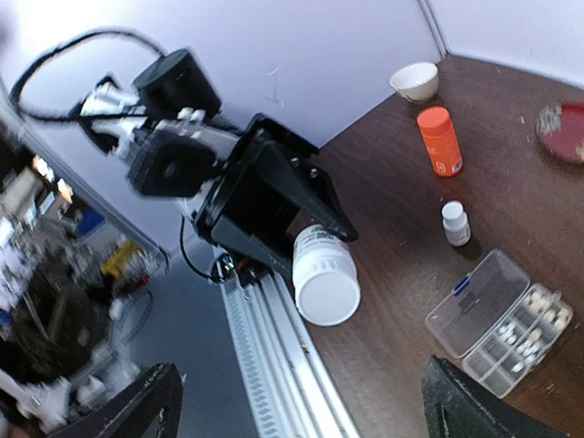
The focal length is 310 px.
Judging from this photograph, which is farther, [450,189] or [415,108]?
[415,108]

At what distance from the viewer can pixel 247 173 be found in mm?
201

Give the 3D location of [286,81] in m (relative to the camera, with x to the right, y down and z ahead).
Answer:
(-0.023, -0.327, 0.704)

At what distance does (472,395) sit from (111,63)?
771mm

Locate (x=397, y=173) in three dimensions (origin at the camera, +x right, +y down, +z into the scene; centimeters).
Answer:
(18.6, -7.9, 54.7)

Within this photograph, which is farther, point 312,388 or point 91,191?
point 91,191

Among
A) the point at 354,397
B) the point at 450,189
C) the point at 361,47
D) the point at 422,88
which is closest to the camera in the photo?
the point at 354,397

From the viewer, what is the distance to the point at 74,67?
0.51 m

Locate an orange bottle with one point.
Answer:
(440, 141)

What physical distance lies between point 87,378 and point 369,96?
1117 mm

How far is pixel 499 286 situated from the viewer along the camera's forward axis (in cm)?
31.8

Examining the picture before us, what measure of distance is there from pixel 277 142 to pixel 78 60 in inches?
25.43

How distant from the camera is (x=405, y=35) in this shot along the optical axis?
2.392 ft

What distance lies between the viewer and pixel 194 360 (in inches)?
20.22

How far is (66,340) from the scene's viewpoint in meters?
2.69

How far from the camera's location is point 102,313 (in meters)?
2.58

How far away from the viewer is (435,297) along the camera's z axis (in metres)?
0.36

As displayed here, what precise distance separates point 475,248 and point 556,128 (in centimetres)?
27.8

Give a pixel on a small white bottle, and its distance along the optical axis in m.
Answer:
[454, 224], 0.361 m
